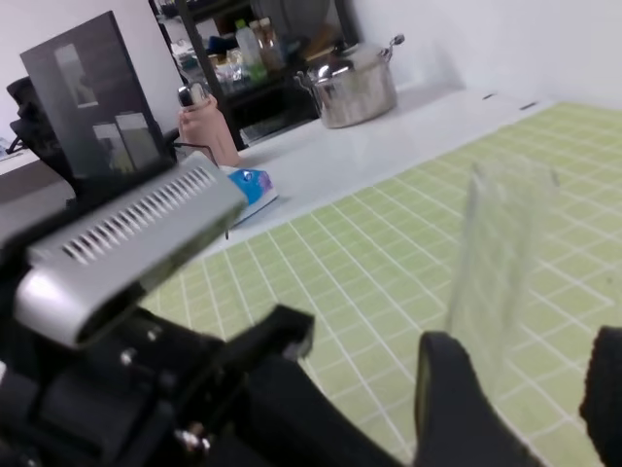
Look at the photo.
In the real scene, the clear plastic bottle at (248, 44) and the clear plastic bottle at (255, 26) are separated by 5.6 centimetres, point to point.
